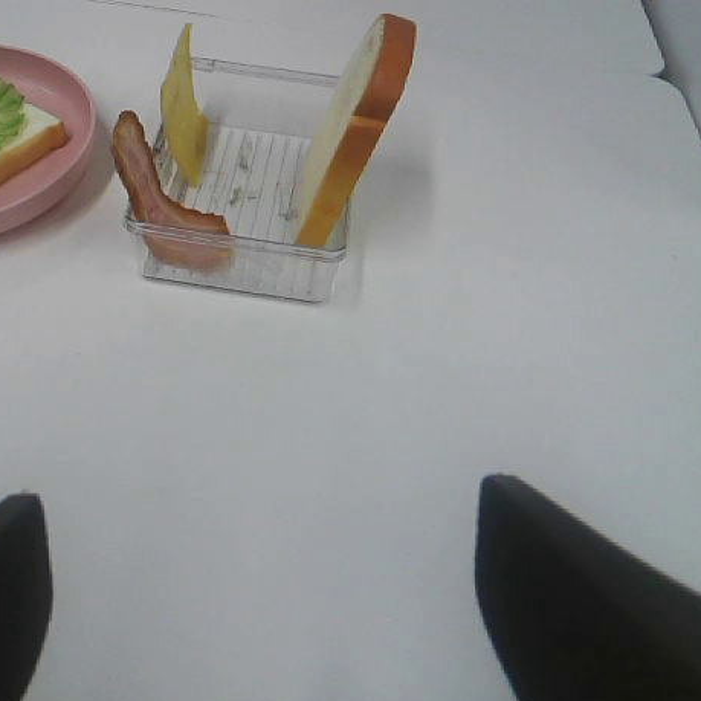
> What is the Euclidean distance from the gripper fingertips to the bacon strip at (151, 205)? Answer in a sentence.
The separation between the fingertips and the bacon strip at (151, 205) measures 14.0 inches.
